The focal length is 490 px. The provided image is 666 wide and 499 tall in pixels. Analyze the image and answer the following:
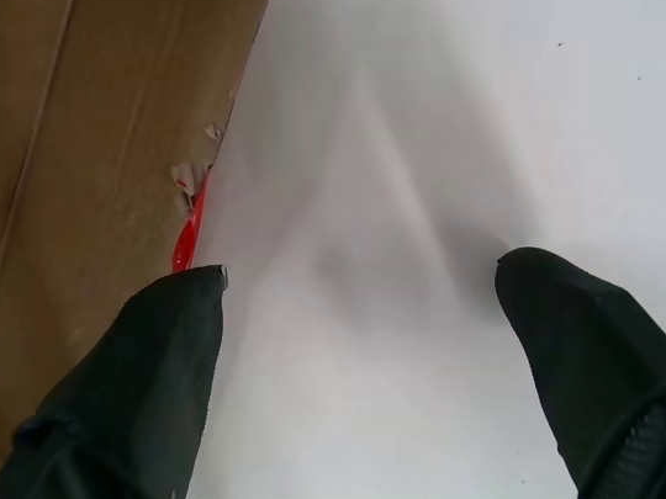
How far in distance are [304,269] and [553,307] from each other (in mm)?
62

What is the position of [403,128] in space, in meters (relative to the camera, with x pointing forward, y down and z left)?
(0.113, -0.029, -0.016)

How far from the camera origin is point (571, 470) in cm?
7.3

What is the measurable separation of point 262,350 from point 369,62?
0.077m

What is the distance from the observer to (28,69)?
0.446ft

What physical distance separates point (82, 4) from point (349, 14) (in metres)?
0.075

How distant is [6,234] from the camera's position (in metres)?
0.149

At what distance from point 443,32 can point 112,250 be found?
0.102m

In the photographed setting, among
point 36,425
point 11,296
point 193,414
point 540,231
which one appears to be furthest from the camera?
point 11,296

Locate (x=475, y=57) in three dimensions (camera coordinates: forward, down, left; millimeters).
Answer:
(107, -43, -32)

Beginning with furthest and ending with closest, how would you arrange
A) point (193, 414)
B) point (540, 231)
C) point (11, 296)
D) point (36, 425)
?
point (11, 296) → point (540, 231) → point (193, 414) → point (36, 425)

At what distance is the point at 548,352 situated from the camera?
8.1 cm

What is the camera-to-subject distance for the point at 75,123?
0.136 meters

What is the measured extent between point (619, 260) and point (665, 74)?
0.040 meters

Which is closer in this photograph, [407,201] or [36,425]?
[36,425]

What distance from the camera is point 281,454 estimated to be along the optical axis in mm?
132

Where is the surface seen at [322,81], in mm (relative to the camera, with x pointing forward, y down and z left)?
(116, -41, 3)

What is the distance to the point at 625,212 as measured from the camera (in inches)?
4.01

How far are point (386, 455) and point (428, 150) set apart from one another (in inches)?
2.99

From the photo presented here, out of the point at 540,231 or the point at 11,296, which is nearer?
the point at 540,231

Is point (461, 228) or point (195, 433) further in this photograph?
point (461, 228)

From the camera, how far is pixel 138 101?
12.5cm

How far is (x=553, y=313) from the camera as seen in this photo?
0.262 feet
